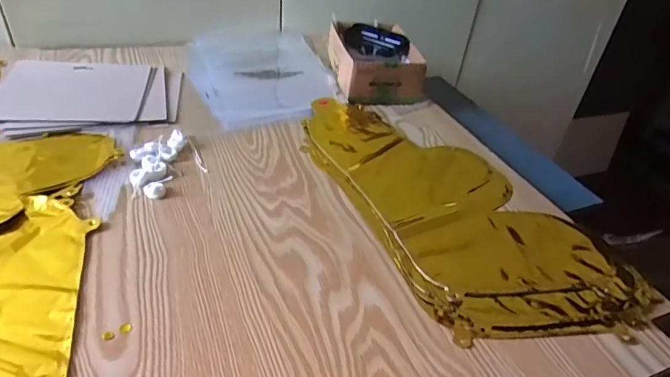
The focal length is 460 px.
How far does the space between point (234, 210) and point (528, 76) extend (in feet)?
3.588

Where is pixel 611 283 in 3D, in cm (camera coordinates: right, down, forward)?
(28.0, 9.6, 46.9)

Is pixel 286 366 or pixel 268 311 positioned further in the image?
pixel 268 311

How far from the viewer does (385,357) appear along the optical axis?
384mm

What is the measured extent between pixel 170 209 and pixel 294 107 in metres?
0.279

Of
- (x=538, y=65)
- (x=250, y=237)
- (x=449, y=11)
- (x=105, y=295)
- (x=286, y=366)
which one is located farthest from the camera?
(x=538, y=65)

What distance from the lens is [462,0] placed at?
107.3 cm

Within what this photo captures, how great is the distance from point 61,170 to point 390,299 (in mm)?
404

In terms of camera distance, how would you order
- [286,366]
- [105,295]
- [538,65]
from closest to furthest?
[286,366] → [105,295] → [538,65]

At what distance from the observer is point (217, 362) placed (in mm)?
368

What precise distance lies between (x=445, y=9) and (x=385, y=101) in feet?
1.526

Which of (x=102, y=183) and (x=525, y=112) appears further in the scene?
(x=525, y=112)

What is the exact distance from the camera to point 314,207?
1.750ft

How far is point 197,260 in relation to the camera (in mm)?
454

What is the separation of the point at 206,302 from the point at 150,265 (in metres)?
0.074

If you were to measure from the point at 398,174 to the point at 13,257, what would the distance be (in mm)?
418

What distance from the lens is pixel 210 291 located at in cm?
42.4

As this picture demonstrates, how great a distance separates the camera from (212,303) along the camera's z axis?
414 mm

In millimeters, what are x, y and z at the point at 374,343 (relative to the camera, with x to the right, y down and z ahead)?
(33, 132, 394)

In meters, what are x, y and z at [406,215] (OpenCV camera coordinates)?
(0.084, 0.032, 0.540)

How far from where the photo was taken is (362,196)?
0.556m

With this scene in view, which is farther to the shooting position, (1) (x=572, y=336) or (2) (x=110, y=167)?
(2) (x=110, y=167)

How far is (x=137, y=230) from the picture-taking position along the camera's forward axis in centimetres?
47.8
